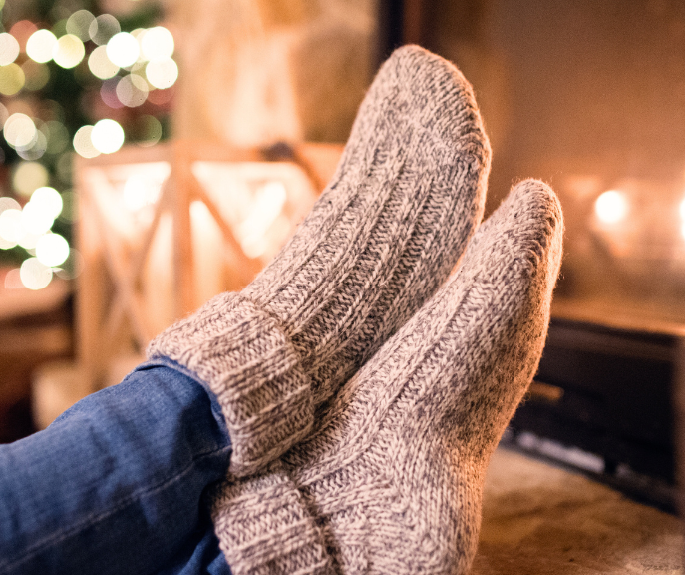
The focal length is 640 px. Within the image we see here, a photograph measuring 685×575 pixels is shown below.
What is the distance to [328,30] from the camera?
4.13 feet

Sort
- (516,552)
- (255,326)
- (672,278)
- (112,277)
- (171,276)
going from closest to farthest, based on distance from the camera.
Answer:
(255,326) < (516,552) < (672,278) < (171,276) < (112,277)

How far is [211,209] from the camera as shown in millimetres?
1081

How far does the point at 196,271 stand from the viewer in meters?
1.13

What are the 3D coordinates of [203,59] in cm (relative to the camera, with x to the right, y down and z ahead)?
(-34, -56, 154)

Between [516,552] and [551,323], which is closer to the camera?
[516,552]

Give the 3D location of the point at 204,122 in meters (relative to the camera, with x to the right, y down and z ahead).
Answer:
(-0.34, -0.41, 1.56)

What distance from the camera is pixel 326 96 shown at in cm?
127

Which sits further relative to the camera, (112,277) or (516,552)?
(112,277)

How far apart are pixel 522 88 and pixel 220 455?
734 millimetres

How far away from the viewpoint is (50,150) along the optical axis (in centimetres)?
195

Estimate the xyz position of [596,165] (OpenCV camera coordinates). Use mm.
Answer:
(339, -164, 881)

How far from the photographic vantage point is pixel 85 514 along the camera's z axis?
1.43 feet

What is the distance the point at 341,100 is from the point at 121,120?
0.90 m

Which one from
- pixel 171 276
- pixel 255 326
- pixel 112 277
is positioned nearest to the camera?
pixel 255 326

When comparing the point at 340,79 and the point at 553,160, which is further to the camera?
the point at 340,79

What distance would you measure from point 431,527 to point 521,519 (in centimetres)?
26

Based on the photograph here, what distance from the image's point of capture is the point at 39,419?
1442mm

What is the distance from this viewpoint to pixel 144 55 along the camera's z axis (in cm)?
182

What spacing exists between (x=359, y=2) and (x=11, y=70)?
129 centimetres

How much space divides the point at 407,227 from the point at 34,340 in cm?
128

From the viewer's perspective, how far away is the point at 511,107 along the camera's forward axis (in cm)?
99

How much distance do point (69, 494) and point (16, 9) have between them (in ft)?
6.99
